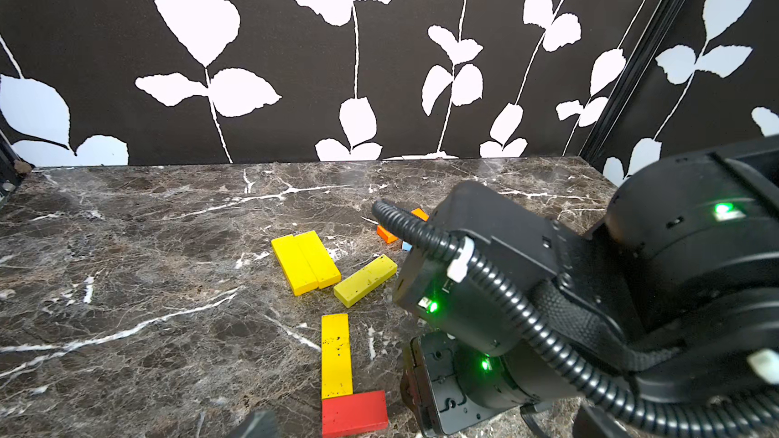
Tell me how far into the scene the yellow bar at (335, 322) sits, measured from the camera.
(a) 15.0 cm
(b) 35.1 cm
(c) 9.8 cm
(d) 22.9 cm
(b)
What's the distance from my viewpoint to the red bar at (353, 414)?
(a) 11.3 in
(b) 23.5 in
(a)
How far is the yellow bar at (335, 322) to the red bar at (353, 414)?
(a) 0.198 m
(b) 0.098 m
(b)
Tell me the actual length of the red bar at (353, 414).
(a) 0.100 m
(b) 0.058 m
(b)
